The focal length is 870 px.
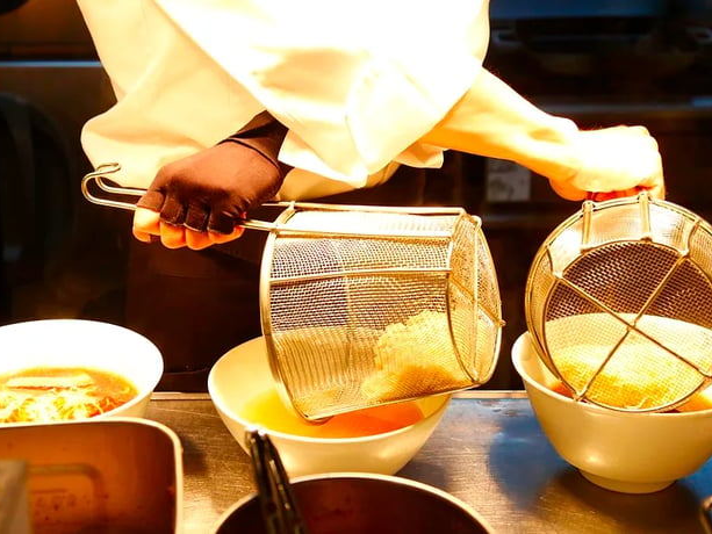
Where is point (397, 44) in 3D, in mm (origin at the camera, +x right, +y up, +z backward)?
(56, 296, -1152)

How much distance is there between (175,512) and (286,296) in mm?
337

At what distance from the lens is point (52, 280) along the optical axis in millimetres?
2492

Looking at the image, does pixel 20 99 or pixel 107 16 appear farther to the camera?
pixel 20 99

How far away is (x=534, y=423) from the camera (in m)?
1.19

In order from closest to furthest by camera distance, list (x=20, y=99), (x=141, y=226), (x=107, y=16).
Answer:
(x=141, y=226)
(x=107, y=16)
(x=20, y=99)

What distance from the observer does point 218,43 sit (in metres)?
1.16

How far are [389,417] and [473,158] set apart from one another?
1480mm

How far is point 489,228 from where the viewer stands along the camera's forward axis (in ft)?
8.08

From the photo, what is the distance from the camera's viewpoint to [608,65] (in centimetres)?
249

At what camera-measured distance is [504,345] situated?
2331 mm

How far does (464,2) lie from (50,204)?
5.14 ft

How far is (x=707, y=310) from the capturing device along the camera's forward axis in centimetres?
112

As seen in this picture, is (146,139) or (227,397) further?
(146,139)

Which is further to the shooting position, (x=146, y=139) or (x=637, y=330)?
(x=146, y=139)

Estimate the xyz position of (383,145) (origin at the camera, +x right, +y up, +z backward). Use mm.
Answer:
(37, 162, -1159)

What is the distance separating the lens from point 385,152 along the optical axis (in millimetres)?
1163

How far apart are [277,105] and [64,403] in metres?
0.46

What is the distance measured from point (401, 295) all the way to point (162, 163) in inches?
19.1

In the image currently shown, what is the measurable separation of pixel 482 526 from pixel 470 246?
0.39 meters

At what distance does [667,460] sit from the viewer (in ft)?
3.23

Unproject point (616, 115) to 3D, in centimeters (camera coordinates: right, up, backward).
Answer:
(72, 42, -240)

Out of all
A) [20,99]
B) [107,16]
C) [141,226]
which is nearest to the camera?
[141,226]
